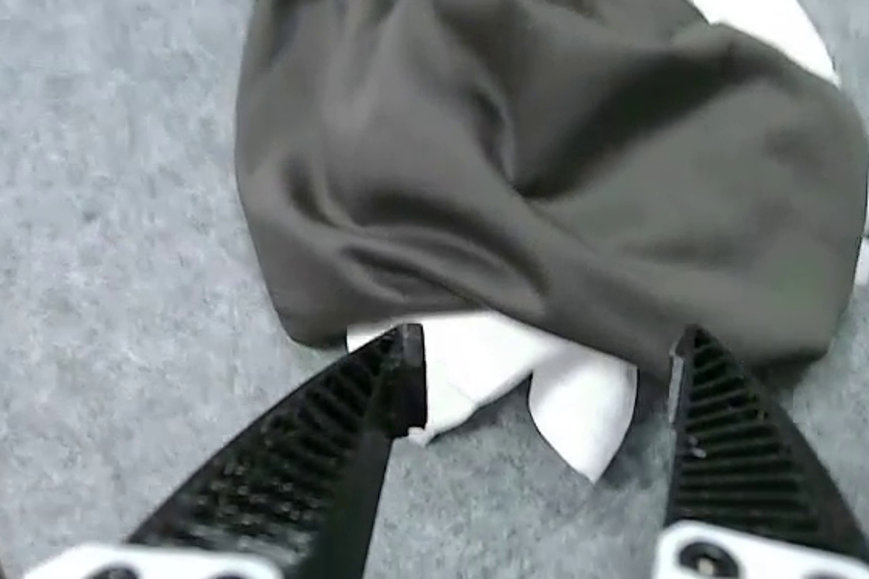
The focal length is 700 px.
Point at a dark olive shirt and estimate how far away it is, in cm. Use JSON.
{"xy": [518, 161], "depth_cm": 24.5}
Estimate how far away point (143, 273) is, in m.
0.29
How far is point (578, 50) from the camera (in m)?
0.23
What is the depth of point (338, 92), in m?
0.27
